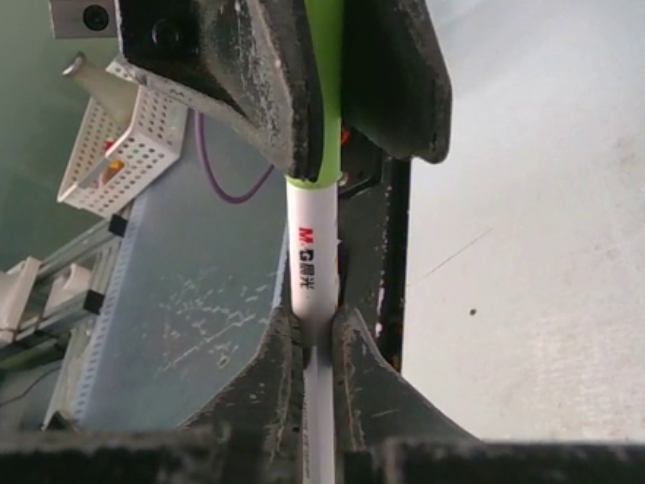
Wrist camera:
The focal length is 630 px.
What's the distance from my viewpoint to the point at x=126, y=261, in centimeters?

86.0 centimeters

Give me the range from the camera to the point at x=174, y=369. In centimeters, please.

64.4 centimeters

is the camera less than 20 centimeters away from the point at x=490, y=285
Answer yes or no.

no

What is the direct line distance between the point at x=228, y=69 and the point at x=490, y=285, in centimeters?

31.9 centimeters

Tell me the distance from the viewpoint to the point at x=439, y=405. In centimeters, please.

39.5 centimeters

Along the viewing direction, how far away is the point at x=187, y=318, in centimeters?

67.0 centimeters

